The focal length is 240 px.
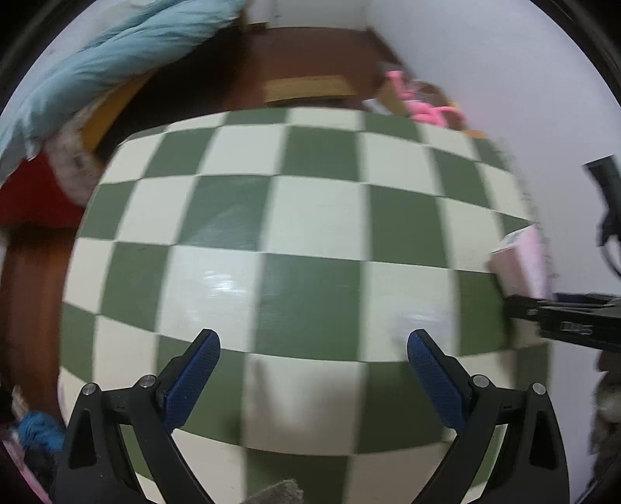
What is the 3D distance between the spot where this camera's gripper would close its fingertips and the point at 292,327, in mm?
35

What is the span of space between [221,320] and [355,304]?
0.098 meters

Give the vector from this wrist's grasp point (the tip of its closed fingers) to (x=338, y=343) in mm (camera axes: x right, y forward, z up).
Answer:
(18, 29, -21)

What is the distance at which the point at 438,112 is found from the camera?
0.592 meters

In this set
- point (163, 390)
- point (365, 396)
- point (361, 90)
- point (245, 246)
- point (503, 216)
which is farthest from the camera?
point (361, 90)

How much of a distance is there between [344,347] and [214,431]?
11.7 centimetres

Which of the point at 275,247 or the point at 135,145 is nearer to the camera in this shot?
the point at 275,247

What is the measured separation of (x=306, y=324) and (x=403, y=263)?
0.090 metres

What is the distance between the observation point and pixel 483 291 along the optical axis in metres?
0.176

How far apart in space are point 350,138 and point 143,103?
1441 millimetres

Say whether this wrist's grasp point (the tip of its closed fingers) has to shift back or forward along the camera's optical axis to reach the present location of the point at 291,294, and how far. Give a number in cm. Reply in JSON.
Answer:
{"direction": "forward", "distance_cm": 3.9}

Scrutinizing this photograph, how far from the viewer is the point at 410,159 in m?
0.219

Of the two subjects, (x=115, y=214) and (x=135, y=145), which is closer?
(x=115, y=214)

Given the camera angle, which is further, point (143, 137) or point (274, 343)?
point (143, 137)

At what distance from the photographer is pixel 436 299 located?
172 mm

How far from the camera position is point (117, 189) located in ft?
0.633

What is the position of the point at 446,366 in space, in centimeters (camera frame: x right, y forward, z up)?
(5.2, 7.6, -4.0)

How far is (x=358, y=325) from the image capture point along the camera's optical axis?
0.538 ft

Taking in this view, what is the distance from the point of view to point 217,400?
0.461 feet

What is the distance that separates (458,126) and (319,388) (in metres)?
0.907

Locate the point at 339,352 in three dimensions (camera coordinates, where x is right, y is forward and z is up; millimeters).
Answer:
(18, 157, -62)

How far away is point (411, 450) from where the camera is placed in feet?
0.431

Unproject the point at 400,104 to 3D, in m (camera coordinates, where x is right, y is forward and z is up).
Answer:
(0.299, 0.643, 0.547)

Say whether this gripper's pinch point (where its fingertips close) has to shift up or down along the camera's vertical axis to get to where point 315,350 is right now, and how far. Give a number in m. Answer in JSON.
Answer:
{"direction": "down", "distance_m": 0.025}

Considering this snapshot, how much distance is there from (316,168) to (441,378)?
0.193 m

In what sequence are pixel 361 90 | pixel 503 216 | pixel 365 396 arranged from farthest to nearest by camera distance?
1. pixel 361 90
2. pixel 503 216
3. pixel 365 396

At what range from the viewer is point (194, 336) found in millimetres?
155
